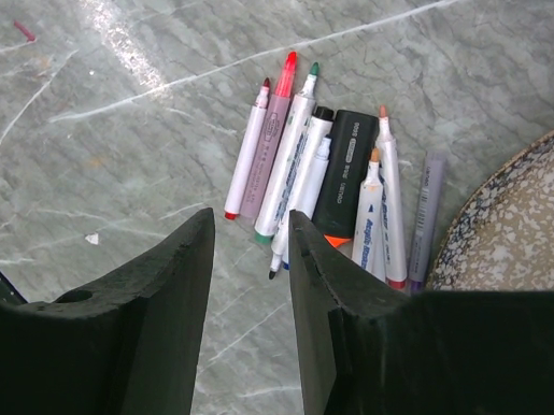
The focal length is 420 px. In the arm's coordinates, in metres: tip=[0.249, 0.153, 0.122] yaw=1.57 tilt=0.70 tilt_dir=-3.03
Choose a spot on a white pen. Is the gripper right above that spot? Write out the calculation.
White pen: pixel (245, 159)
Where the gripper would land: (273, 167)
Offset right in the image ~ -0.017 m
Offset up in the image ~ 0.004 m
Image right, in the arm's axes = (cos(yaw), sin(yaw)) = (cos(1.57), sin(1.57)) = (0.001, 1.000)
Image up, in the arm's axes = (-sin(yaw), cos(yaw)) = (-1.000, 0.001)
Move = offset right * image right + offset up * image up = -0.017 * (0.001, 1.000) + 0.004 * (-1.000, 0.001) = (-0.004, -0.017) m
Target = tip + move = (0.249, 0.153) + (-0.004, -0.017) = (0.245, 0.136) m
Length of the move = sqrt((-0.004)**2 + (-0.017)**2) = 0.017 m
Lined up (within 0.02 m)? 0.017 < 0.02, so yes
